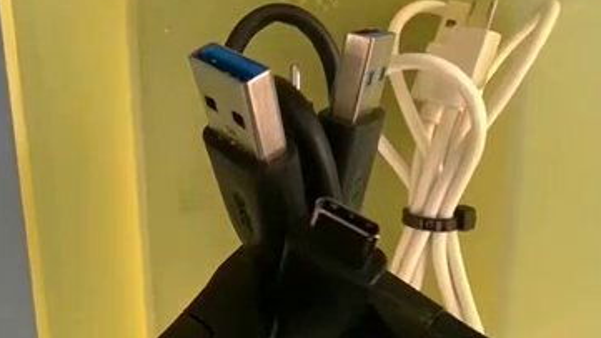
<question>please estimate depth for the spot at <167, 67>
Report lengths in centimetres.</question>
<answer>From the lens, the spot at <167, 67> is about 14.3 cm away.</answer>
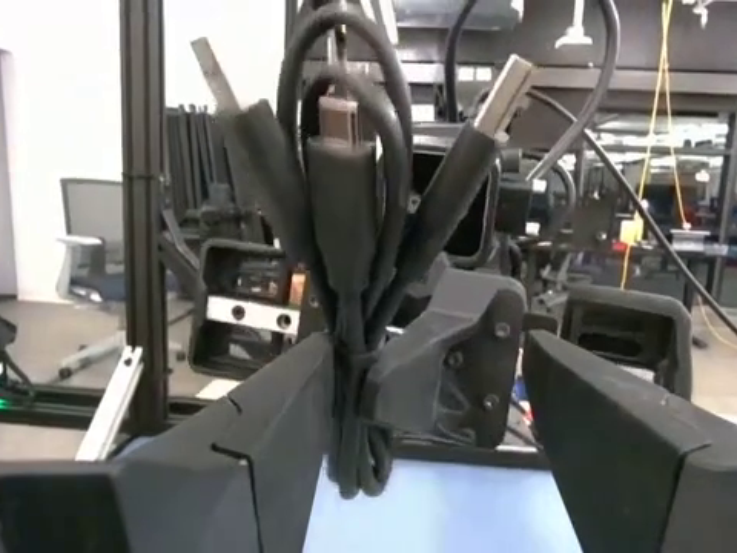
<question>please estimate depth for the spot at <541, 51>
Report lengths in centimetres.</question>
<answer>From the lens, the spot at <541, 51> is about 388.7 cm away.</answer>
